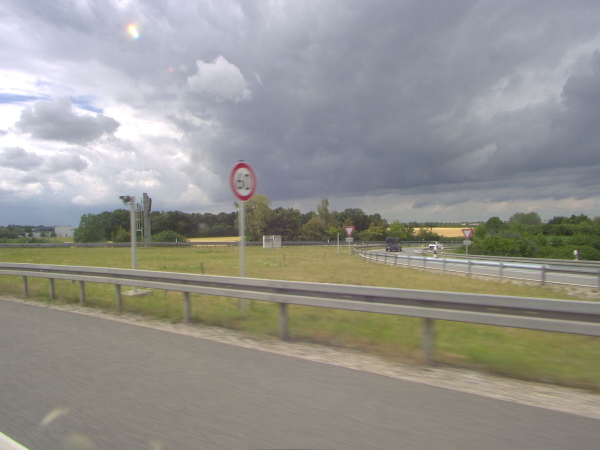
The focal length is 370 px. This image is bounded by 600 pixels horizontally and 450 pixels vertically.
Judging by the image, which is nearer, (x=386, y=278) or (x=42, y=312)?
(x=42, y=312)

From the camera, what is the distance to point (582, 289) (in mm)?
13346

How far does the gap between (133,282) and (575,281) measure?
59.9 ft

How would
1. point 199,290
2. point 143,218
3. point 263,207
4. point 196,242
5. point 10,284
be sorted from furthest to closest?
point 263,207 → point 196,242 → point 143,218 → point 10,284 → point 199,290

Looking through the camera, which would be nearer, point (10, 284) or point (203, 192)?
point (203, 192)

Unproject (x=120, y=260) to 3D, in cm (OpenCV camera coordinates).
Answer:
(-1174, 225, 2363)

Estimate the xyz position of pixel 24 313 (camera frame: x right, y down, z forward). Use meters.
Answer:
(-5.22, 1.61, 6.79)

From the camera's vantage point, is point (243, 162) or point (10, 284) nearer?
point (243, 162)

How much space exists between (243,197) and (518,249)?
7358cm

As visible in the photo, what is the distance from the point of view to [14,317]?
6499mm

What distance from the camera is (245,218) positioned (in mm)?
73510

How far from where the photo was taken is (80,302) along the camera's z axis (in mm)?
7963

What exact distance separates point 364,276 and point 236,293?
12.0 m

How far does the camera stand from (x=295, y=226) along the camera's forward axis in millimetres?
77908

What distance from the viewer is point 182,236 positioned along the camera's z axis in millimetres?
66080

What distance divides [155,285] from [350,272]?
14.3m

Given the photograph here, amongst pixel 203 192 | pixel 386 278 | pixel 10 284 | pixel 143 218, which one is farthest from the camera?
pixel 143 218

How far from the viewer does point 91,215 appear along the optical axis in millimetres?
63764

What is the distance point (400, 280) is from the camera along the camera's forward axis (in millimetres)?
16176

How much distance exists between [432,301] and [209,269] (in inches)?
487

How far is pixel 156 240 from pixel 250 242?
16442 millimetres

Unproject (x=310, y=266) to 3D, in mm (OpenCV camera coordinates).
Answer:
(673, 2582, 23695)

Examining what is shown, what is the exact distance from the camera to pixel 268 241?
58.6 m
